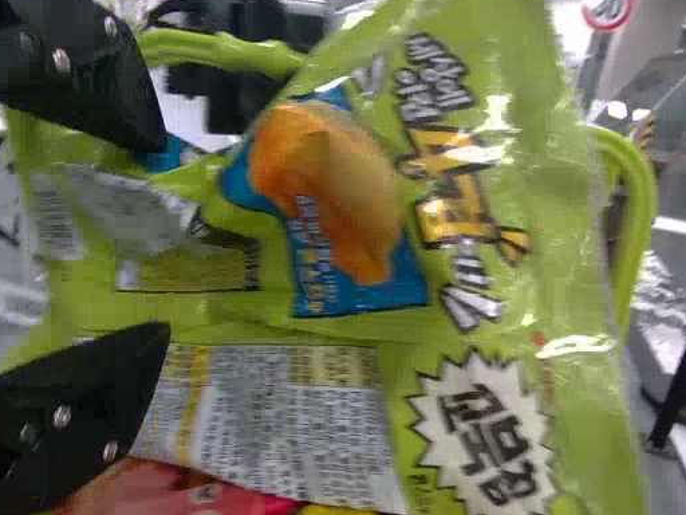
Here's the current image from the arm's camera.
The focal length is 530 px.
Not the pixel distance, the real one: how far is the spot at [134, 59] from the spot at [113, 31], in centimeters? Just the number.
1.5
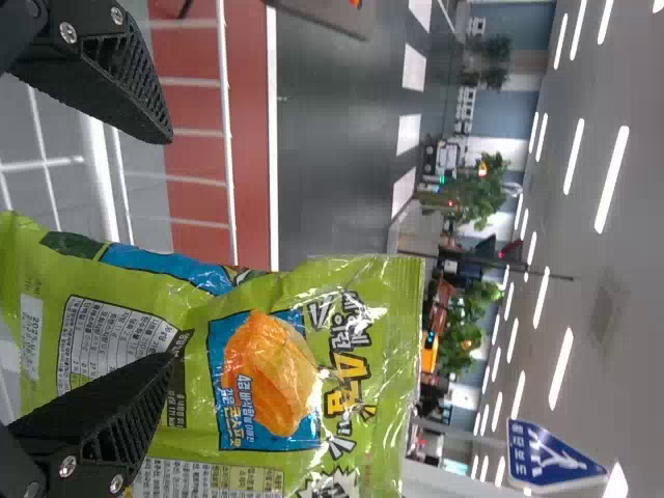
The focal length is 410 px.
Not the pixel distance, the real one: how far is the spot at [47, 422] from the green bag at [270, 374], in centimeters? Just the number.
8.7
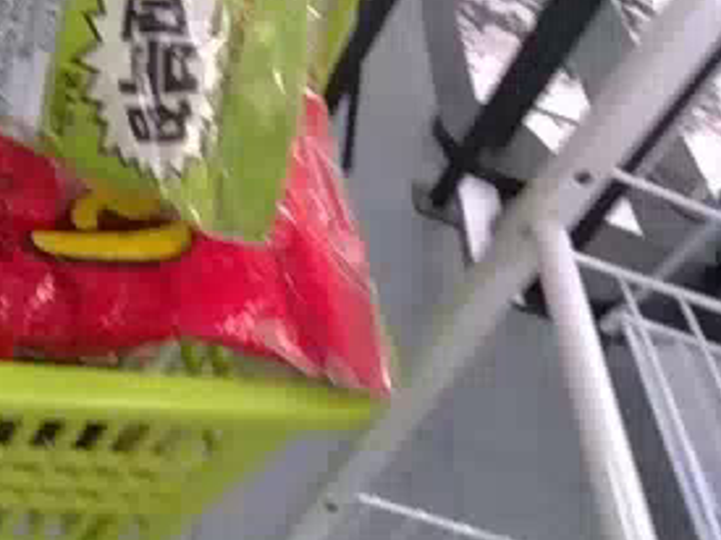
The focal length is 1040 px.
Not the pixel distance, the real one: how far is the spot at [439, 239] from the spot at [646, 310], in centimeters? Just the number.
43.8
